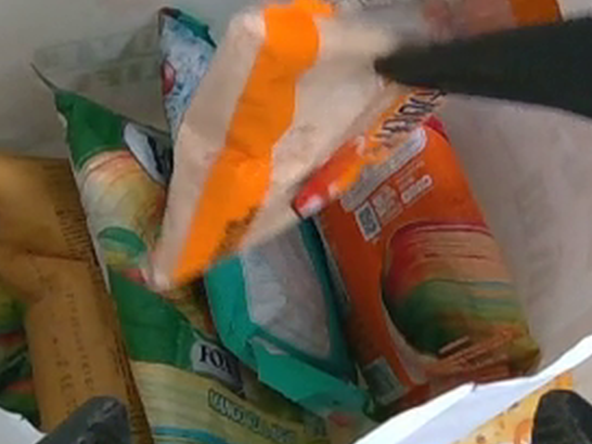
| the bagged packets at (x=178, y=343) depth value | 28 centimetres |
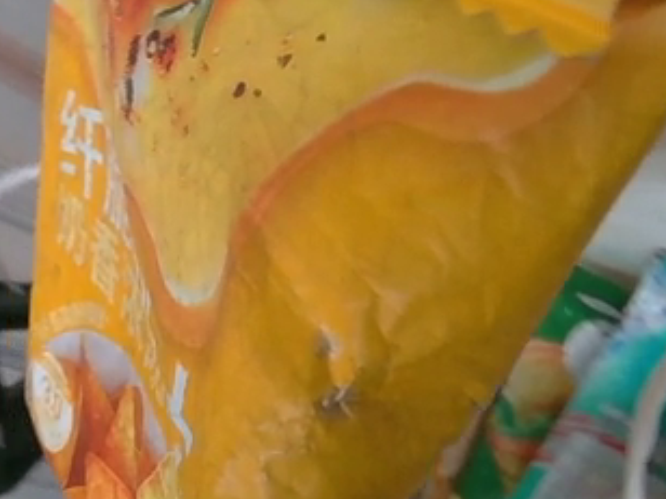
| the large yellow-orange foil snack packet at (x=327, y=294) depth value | 7 centimetres |
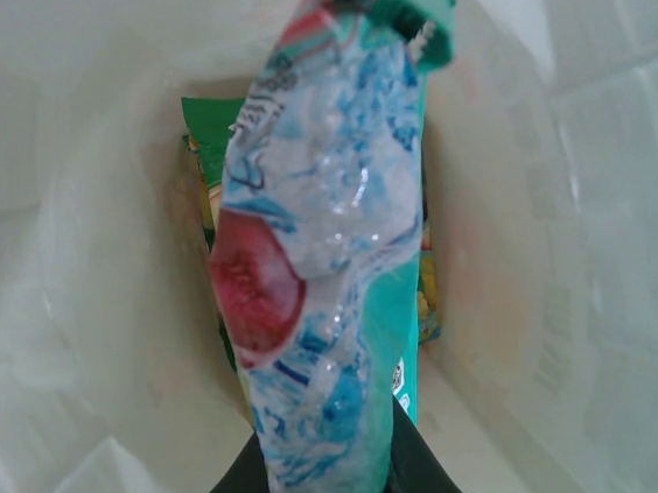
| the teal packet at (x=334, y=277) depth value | 6 centimetres |
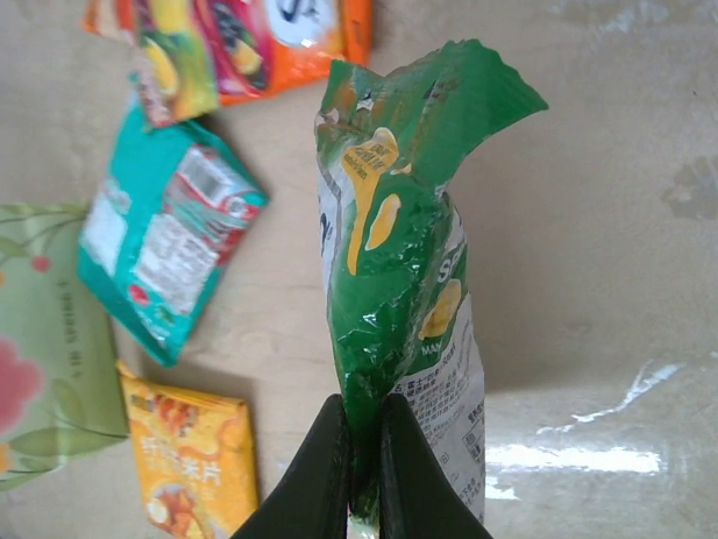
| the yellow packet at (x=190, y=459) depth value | 32 centimetres |
